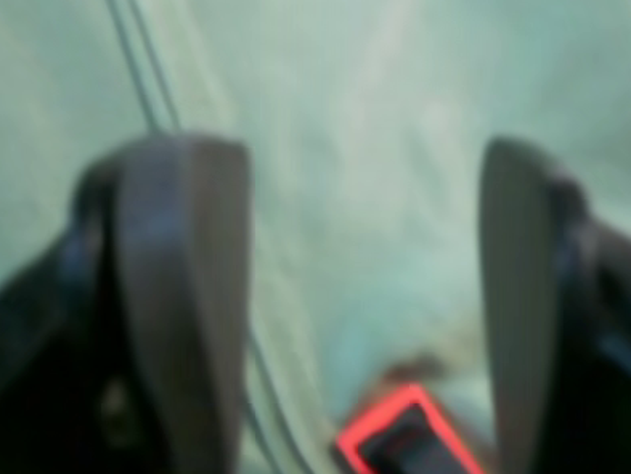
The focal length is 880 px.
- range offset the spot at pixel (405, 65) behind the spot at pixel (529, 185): 16.5 cm
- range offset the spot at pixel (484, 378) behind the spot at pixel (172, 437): 16.2 cm
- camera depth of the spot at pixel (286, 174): 25.1 cm
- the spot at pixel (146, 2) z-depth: 25.2 cm
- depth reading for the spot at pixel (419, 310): 25.0 cm
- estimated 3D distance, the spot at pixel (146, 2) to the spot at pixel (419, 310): 11.6 cm
